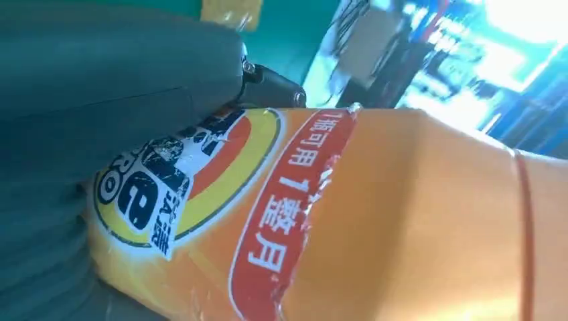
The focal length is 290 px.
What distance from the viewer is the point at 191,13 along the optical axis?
33.8 centimetres

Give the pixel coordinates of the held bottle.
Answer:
(415, 221)
